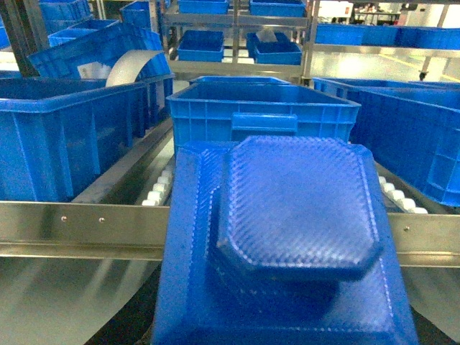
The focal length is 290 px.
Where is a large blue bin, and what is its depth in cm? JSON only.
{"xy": [213, 111], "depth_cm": 45.9}
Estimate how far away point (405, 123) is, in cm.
60.1
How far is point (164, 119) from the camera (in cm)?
112.0
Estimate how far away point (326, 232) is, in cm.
6.5
